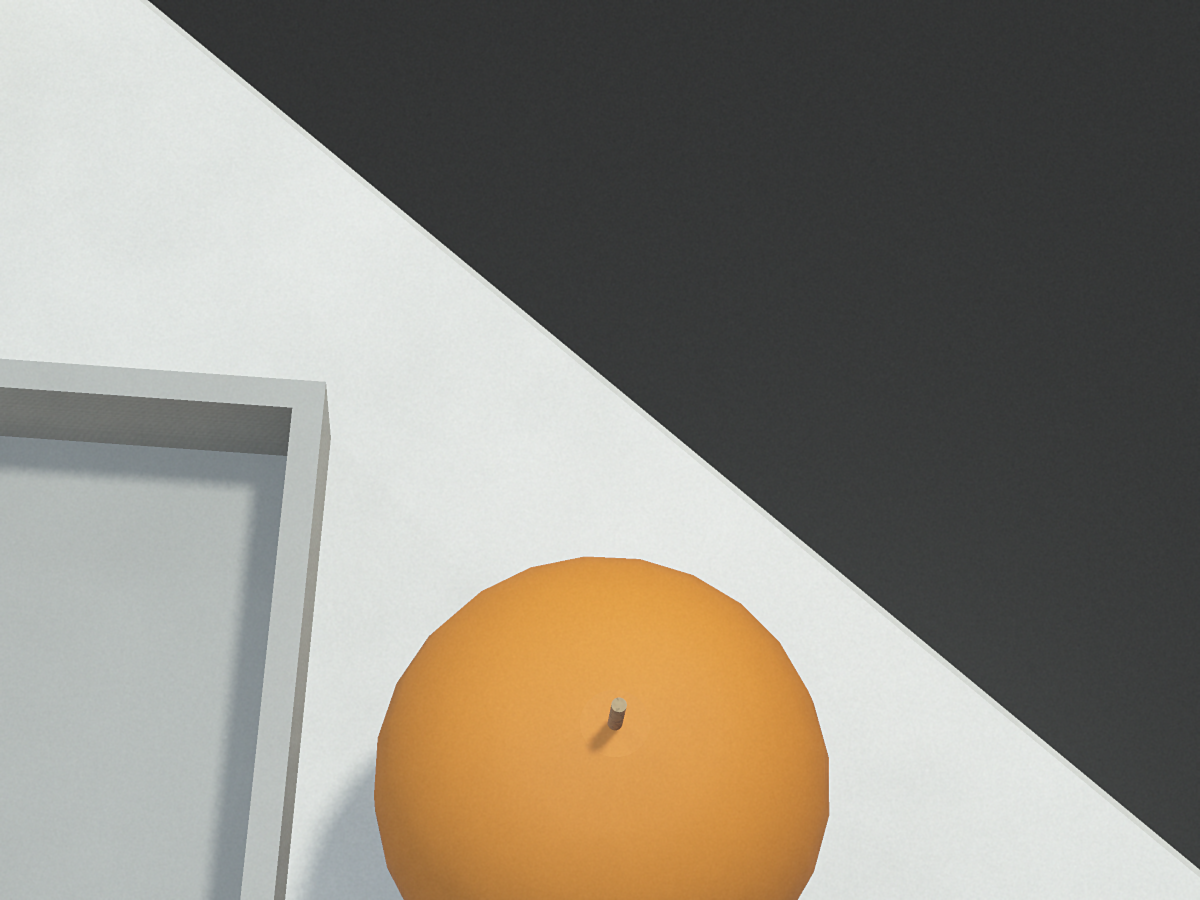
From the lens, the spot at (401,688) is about 0.463 m away.
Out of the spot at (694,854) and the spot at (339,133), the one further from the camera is the spot at (339,133).
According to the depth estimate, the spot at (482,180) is 1.536 m from the camera.
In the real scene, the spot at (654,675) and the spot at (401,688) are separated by 0.049 m, point to point.
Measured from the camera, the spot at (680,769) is 0.437 m away.
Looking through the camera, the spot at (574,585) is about 0.456 m away.
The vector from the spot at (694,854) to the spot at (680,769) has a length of 0.014 m.
